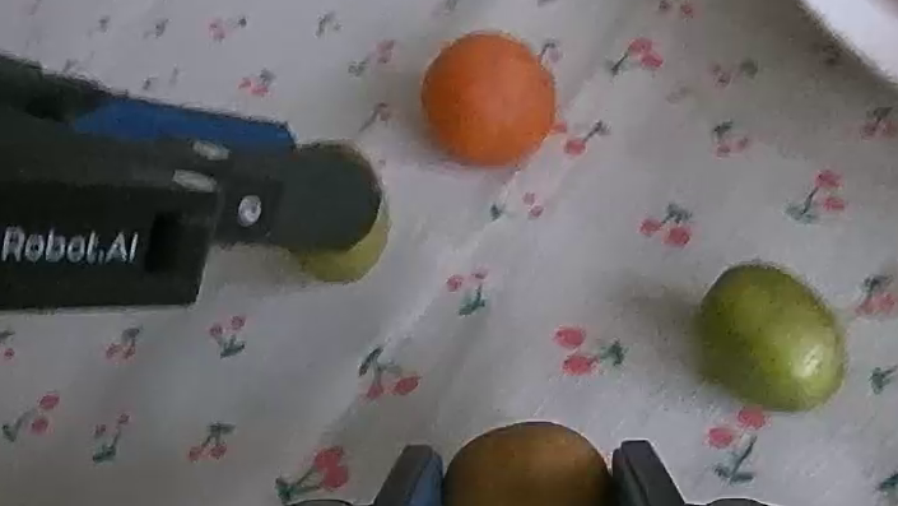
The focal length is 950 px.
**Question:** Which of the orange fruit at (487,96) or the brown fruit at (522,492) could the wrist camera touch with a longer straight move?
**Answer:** the orange fruit

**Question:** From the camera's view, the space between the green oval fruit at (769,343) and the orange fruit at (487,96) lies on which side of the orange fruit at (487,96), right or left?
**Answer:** right

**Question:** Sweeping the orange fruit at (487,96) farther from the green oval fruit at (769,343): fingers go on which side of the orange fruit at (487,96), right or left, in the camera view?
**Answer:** right

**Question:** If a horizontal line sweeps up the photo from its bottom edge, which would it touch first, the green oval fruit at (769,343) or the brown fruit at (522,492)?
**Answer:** the brown fruit

